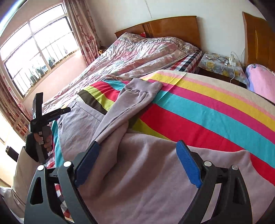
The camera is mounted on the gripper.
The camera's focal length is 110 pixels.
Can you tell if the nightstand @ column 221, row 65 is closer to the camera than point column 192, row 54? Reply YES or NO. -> YES.
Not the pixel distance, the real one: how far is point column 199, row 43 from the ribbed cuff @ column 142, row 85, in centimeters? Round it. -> 122 centimeters.
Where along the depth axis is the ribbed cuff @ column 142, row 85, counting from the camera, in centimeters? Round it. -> 36 centimeters.
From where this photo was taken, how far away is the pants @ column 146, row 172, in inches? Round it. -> 7 inches.
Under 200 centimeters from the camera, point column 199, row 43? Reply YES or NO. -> YES.
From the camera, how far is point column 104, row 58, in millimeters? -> 1357 millimeters.
